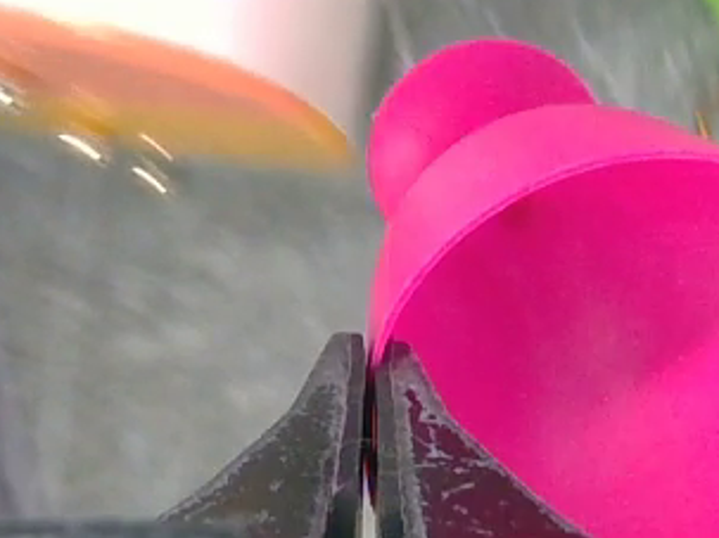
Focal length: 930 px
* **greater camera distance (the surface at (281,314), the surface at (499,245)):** The surface at (281,314).
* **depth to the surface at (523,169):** 130 mm.
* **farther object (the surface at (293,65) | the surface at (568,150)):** The surface at (293,65).
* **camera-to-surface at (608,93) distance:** 507 mm.
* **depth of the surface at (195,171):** 546 mm.
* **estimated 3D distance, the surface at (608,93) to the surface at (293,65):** 235 mm.
